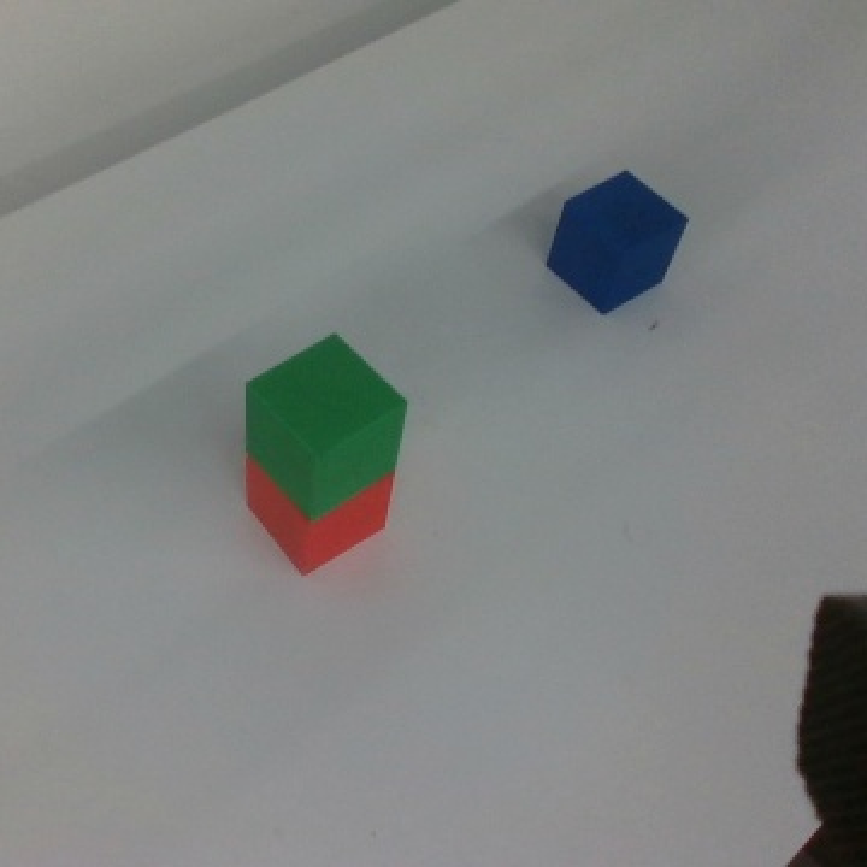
How big is the gap between the gripper tips and the green cube at pixel <323, 408>?
(a) 0.643 m
(b) 0.336 m
(c) 1.228 m
(d) 2.345 m
Answer: (b) 0.336 m
